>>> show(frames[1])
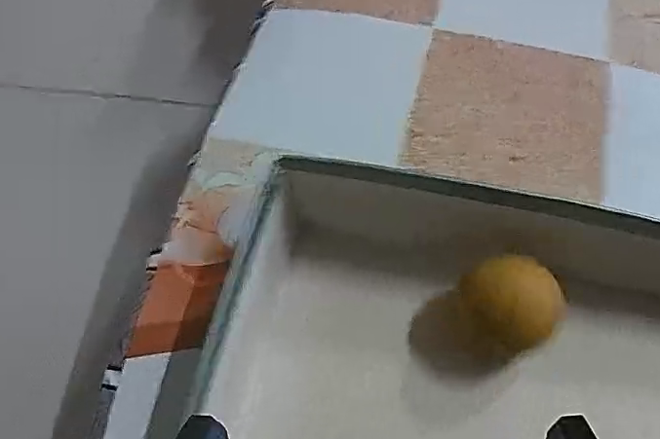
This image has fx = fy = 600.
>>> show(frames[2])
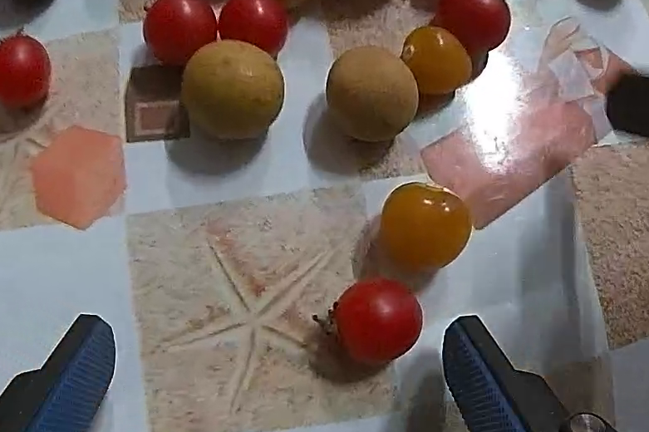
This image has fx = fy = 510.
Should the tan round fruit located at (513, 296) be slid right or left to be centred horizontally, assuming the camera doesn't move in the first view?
left
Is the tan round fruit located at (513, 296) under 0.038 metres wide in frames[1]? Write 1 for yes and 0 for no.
1
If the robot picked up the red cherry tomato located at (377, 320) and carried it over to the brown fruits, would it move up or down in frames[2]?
up
